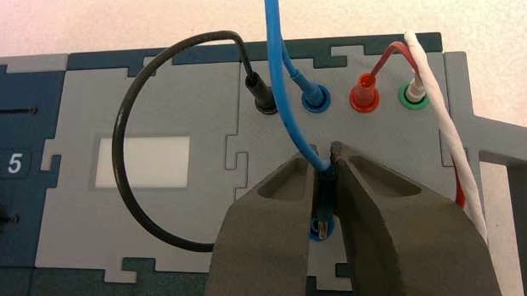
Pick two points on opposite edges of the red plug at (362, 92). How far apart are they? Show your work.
Actual size ≈ 1.2 cm
Opposite edges: (350, 92), (378, 92)
Apparent size = 378 - 350 = 28 px
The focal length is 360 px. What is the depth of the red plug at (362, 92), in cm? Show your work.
Depth = focal length × actual size / apparent size = 360 × 1.2 / 28 = 15.4 cm
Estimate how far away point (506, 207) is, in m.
0.231
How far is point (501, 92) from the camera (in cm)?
24.9
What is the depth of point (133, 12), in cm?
30.2
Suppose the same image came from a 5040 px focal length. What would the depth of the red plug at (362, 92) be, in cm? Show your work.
Depth = focal length × actual size / apparent size = 5040 × 1.2 / 28 = 216.0 cm
